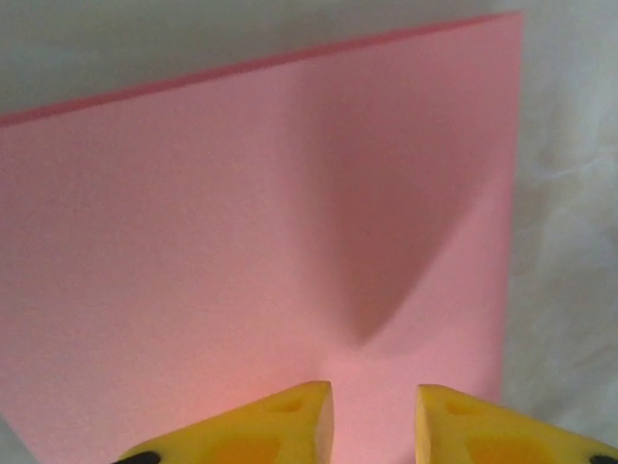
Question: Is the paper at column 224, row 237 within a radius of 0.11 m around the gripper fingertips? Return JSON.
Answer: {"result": true}

